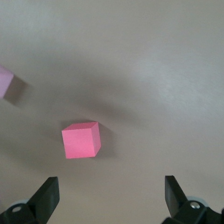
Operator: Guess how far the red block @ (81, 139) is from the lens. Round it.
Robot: Approximately 0.35 m.
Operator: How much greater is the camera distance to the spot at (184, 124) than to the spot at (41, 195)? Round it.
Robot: Approximately 0.25 m.
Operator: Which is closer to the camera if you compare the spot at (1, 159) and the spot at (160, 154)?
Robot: The spot at (160, 154).
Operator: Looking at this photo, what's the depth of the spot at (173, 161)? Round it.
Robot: Approximately 0.40 m.
